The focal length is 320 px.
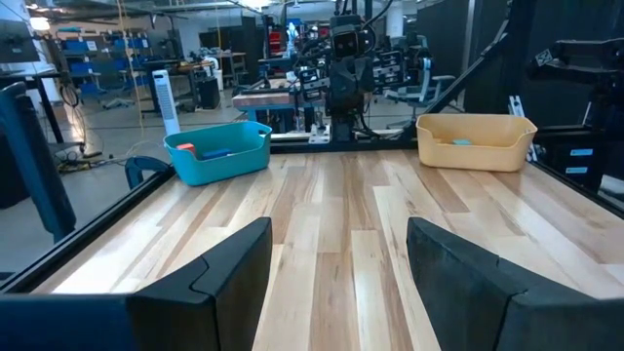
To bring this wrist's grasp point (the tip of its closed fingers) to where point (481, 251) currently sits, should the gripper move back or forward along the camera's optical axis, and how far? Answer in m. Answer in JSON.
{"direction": "back", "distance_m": 0.030}

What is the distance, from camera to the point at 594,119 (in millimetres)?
727

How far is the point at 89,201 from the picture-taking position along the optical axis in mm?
2625

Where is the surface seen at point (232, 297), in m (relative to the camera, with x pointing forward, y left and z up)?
(0.067, 0.017, -0.026)

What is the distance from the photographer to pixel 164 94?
3.720 m

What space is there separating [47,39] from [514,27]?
193.30 inches

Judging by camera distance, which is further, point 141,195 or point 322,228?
point 141,195

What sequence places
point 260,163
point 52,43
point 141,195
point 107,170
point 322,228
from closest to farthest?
point 322,228 → point 141,195 → point 260,163 → point 107,170 → point 52,43

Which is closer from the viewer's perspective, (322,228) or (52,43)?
(322,228)

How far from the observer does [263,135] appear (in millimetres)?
714

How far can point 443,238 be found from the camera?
8.7cm

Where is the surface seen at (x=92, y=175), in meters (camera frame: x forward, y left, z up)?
(3.191, 2.262, 0.023)

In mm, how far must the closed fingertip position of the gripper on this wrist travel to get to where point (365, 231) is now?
332

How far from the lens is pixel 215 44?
477.2 centimetres

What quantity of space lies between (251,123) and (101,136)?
4536mm

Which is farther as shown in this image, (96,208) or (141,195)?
(96,208)

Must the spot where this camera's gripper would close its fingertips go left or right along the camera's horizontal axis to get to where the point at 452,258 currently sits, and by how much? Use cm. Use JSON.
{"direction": "right", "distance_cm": 2.4}

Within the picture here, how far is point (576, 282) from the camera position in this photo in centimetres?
31.8

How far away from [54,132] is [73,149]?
0.270 metres

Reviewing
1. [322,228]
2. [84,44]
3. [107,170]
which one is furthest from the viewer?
[84,44]

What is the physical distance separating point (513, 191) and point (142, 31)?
5403 mm

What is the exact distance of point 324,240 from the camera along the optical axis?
1.372ft

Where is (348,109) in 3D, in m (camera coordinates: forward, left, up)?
(0.729, -0.079, 0.158)

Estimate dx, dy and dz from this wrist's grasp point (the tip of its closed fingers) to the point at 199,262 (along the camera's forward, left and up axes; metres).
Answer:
(-0.038, 0.036, 0.000)

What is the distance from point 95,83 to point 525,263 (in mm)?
5513

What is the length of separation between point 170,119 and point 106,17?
2.021m

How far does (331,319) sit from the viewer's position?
0.297 metres
